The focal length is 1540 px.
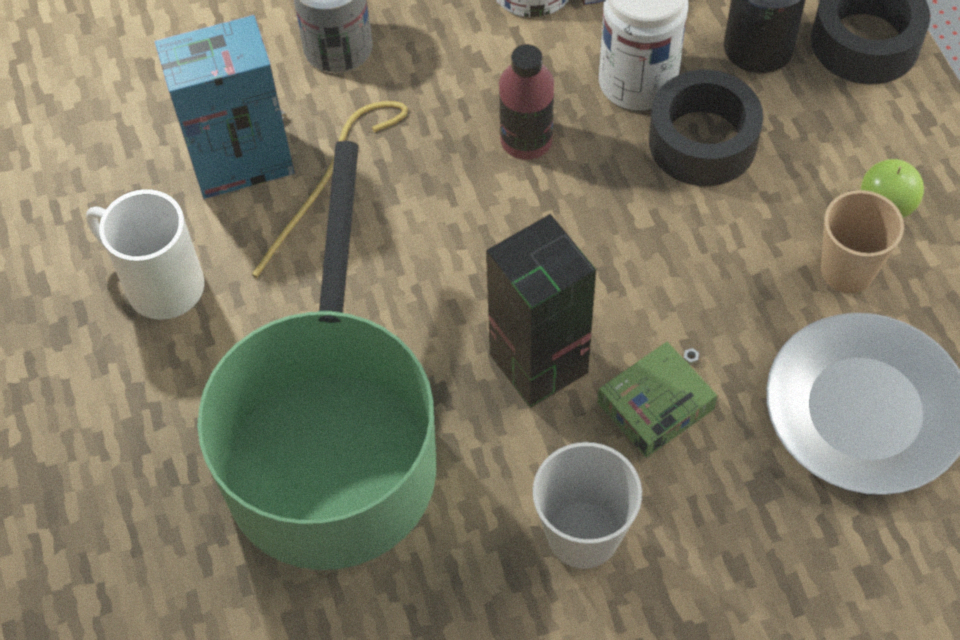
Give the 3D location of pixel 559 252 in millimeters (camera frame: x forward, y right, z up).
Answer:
(1297, 67, 57)

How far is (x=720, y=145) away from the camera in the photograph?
1.519m

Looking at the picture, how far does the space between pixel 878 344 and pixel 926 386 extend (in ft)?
0.192

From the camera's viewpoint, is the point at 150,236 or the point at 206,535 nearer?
the point at 206,535

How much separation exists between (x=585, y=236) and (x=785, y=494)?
0.325 m

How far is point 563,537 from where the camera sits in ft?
4.166

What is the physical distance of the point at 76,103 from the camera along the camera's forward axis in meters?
1.623

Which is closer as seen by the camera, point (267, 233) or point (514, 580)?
point (514, 580)

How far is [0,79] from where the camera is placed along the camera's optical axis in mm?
1642

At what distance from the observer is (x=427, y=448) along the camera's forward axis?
1.300 metres

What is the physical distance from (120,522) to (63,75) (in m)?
0.524

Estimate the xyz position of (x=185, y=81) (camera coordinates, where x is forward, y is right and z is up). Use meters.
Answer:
(1.412, -0.269, 0.218)

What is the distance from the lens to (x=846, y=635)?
132.1cm

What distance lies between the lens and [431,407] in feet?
4.295

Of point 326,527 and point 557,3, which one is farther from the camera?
point 557,3

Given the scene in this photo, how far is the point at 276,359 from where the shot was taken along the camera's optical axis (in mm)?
1400

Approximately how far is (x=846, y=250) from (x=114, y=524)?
708 millimetres
